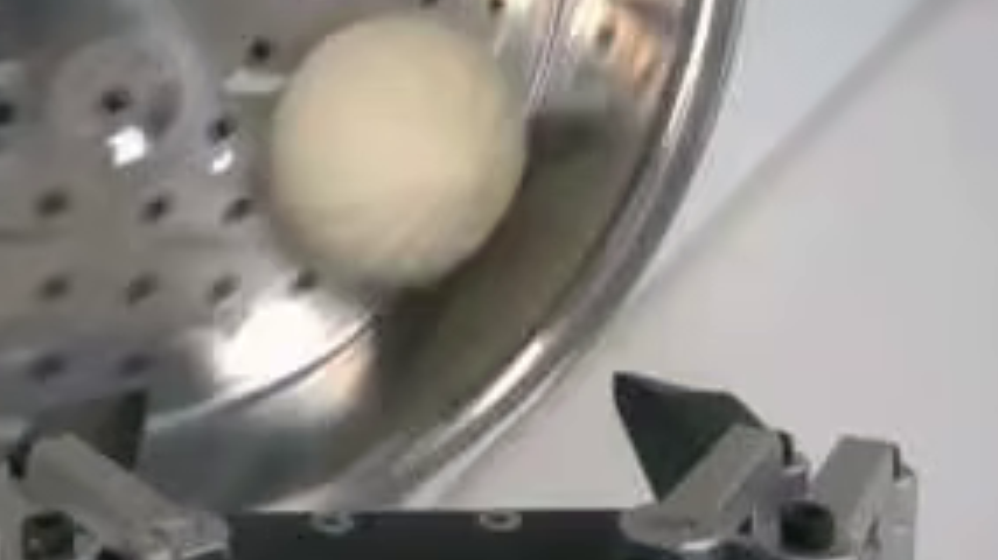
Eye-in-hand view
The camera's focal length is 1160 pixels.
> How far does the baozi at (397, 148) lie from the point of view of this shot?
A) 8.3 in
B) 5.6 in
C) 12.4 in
C
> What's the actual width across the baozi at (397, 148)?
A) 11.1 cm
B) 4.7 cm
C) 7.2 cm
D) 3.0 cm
C
